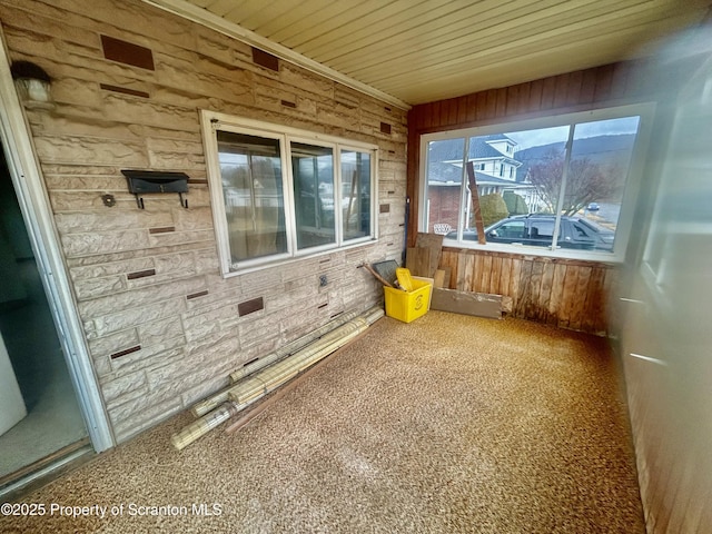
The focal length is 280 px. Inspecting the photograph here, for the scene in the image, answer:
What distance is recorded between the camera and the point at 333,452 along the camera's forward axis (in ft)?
5.40

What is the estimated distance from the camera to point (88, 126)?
1.42 m

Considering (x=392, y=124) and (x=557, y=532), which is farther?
(x=392, y=124)

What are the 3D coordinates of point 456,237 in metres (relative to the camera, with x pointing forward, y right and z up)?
(3.72, 1.34, 0.39)

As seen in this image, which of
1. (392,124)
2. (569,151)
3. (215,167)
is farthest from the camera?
(392,124)

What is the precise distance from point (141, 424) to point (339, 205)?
7.72ft

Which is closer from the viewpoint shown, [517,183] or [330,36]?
[330,36]

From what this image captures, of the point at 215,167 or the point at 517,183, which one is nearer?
the point at 215,167

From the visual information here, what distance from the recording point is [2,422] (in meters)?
1.73

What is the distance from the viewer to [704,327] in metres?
1.08

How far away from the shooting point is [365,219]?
3.41 meters

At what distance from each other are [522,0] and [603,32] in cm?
85

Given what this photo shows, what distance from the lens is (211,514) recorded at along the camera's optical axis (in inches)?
52.5

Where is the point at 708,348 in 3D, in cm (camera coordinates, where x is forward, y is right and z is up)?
(101, 128, -30)

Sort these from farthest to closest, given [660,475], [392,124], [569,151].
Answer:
[392,124] > [569,151] > [660,475]

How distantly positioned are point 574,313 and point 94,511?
162 inches

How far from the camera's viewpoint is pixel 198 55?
174cm

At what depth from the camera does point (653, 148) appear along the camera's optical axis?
2.52 metres

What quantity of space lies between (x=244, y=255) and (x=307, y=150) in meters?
1.13

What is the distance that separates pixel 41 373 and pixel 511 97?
5105 millimetres

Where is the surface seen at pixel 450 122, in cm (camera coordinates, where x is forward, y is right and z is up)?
(342, 115, 176)

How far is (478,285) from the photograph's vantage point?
3605 mm

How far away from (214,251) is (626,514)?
8.75 feet
